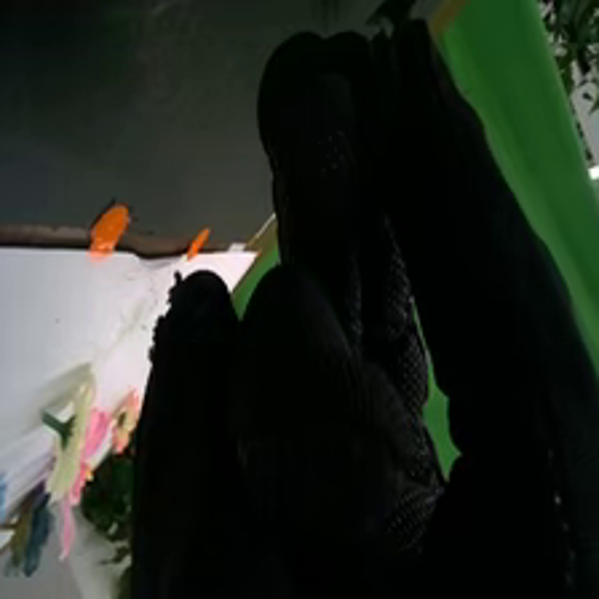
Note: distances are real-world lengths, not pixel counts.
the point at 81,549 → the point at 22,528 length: 3.08 metres
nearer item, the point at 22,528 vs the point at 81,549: the point at 22,528
